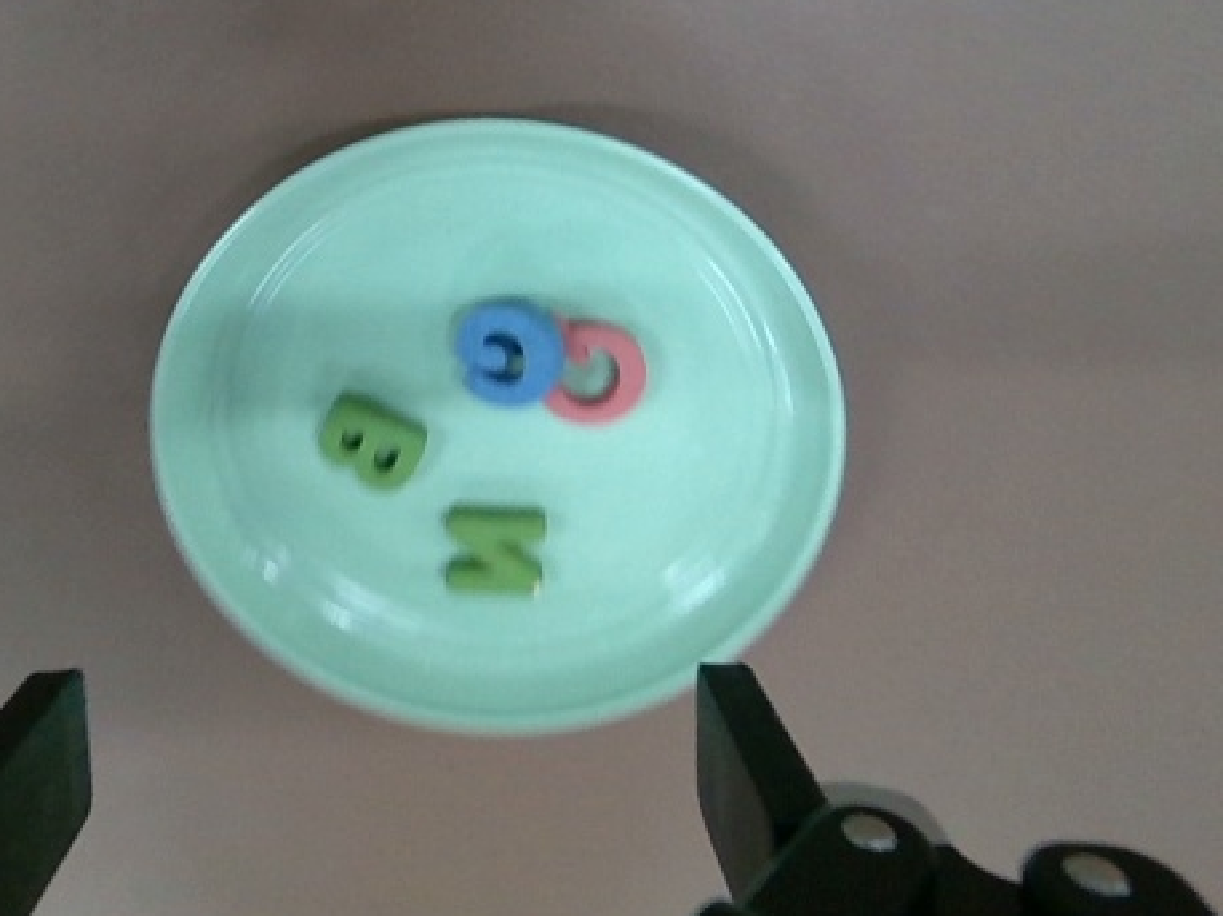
- Is the breadth of the green plate smaller than 11 cm?
= no
- Let me know the depth of the green plate. In centimeters, please. Digits only.
= 32.2
